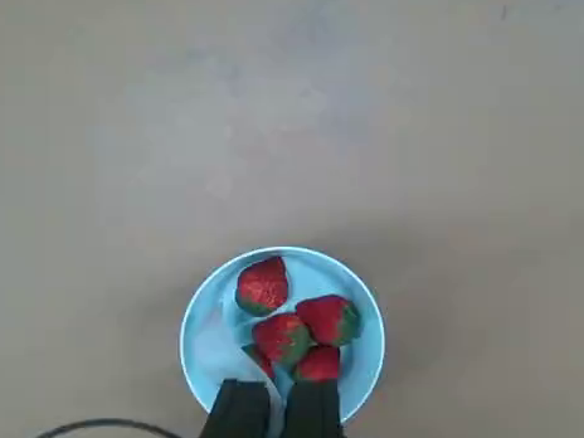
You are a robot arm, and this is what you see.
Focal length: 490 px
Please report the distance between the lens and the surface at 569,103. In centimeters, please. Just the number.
32.7

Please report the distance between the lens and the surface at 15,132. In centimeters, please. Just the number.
31.3

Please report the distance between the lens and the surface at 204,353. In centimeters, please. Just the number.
29.6

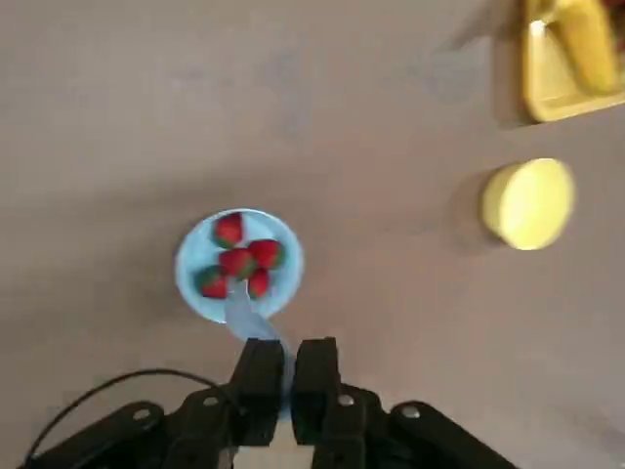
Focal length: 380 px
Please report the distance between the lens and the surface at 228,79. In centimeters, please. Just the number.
36.4

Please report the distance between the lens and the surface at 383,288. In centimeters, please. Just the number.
49.0

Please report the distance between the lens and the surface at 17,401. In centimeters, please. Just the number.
37.4

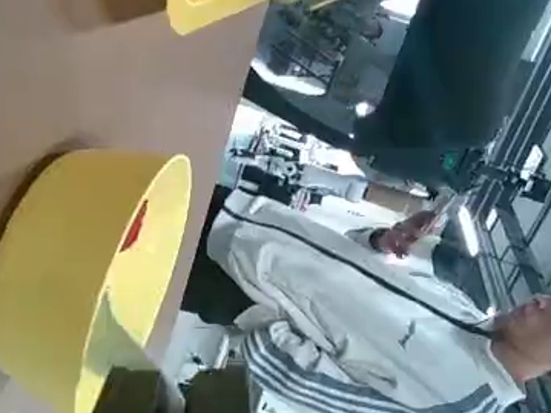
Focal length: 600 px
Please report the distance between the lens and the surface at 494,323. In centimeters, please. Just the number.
137.4

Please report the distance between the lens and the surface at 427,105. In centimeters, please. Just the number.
111.3

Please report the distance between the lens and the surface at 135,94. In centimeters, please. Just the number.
30.0

